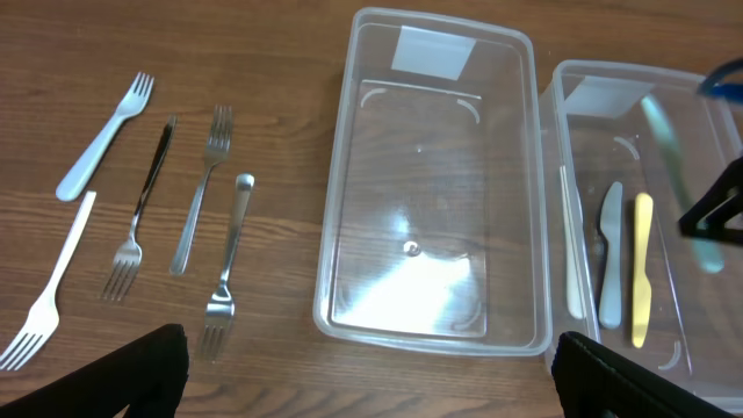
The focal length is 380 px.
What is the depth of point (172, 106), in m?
0.423
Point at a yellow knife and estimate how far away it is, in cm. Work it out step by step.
Location: (643, 202)
Endpoints: (640, 347), (644, 193)
Span in the image = sqrt((644 - 640)**2 + (347 - 193)**2) = 154 px
Real span ~ 17.4 cm
Distance = focal length * real span / span in the image = 380 * 17.4 / 154 = 42.9 cm
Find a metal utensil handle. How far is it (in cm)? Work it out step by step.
Location: (244, 184)
Endpoints: (230, 269), (246, 173)
Span in the image = sqrt((246 - 230)**2 + (269 - 173)**2) = 97 px
Real span ~ 10.4 cm
Distance = focal length * real span / span in the image = 380 * 10.4 / 97 = 40.7 cm
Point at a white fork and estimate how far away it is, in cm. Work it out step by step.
Location: (132, 103)
Endpoints: (62, 200), (151, 76)
Span in the image = sqrt((151 - 62)**2 + (200 - 76)**2) = 153 px
Real span ~ 16.4 cm
Distance = focal length * real span / span in the image = 380 * 16.4 / 153 = 40.7 cm
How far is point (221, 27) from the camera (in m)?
0.468
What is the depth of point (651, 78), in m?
0.396
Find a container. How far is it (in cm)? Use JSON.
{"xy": [434, 282], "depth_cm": 39.0}
